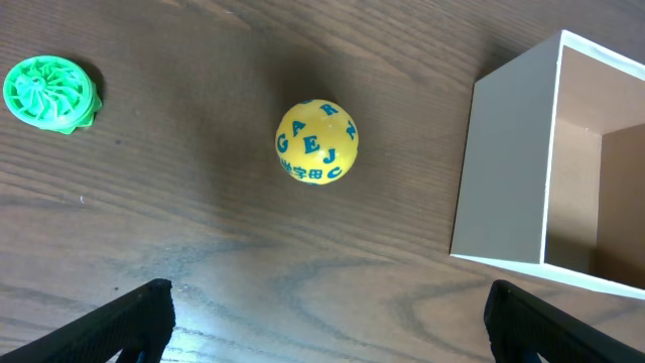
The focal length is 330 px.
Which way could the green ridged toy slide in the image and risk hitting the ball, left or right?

right

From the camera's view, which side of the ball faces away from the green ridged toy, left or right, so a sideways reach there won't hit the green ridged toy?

right

